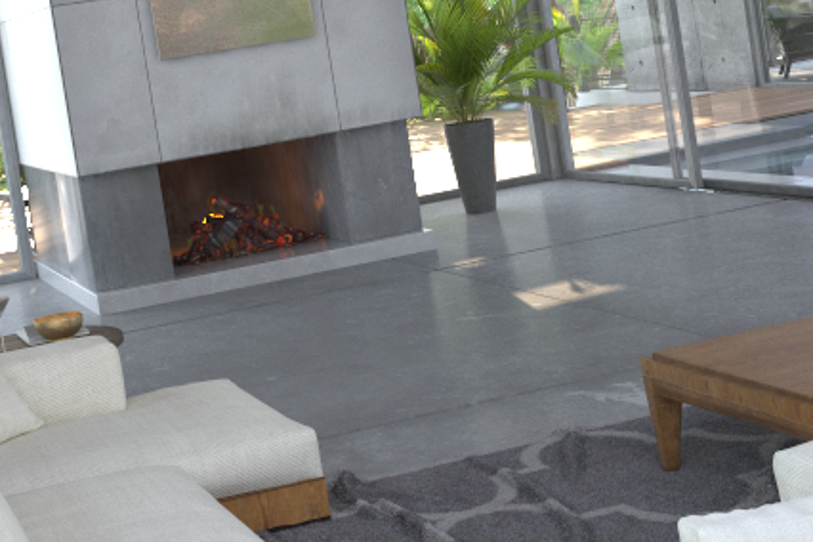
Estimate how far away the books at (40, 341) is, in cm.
618.8
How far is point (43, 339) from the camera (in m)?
6.181
